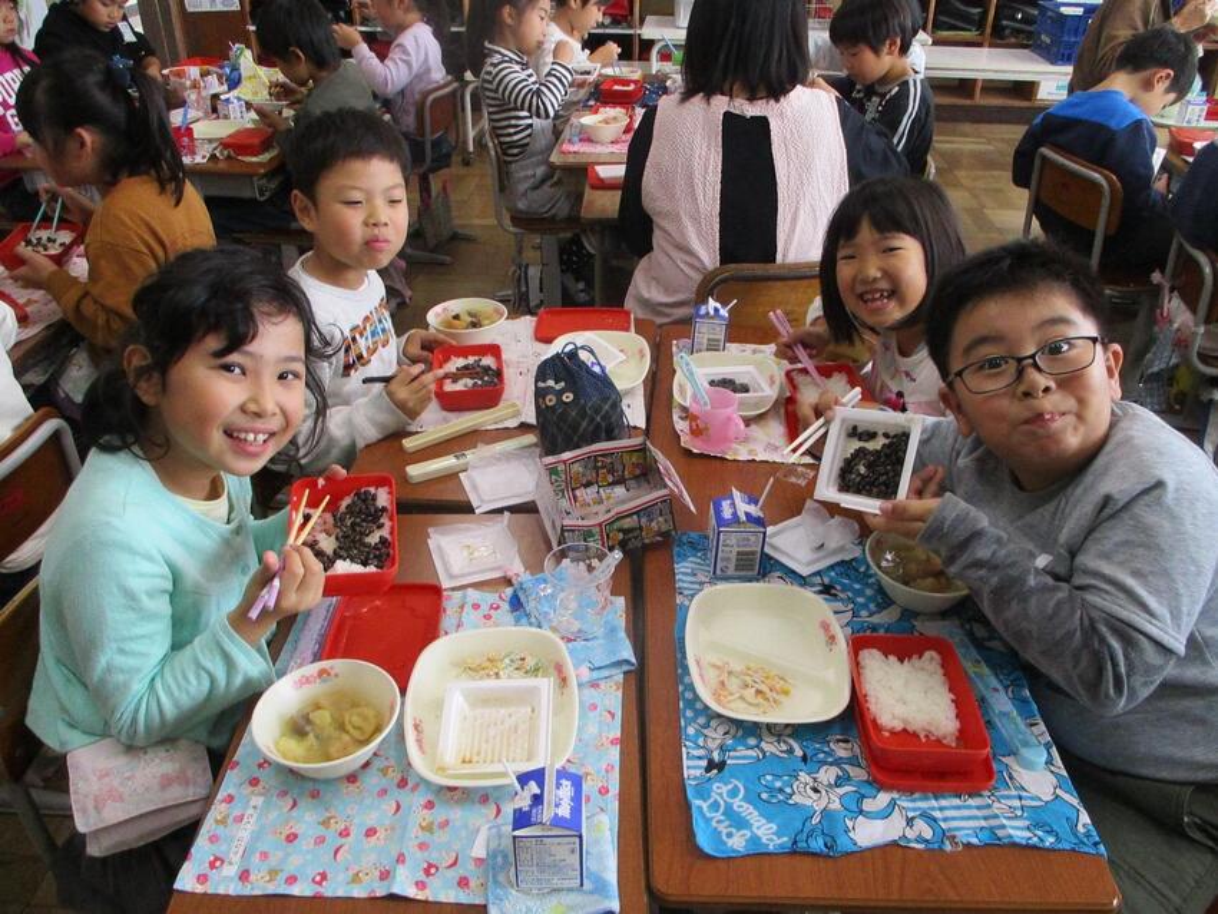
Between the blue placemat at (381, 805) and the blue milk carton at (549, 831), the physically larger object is the blue placemat.
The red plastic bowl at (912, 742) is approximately 10.2 centimeters in width.
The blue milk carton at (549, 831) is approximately 5.2 centimeters in width.
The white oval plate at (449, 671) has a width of 15.9 centimeters.
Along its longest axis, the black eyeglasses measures 13.6 centimeters.
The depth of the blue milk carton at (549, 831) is 82.2 centimeters.
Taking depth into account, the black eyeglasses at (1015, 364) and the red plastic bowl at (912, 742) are 34.6 centimeters apart.
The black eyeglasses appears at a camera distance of 101.5 centimeters.
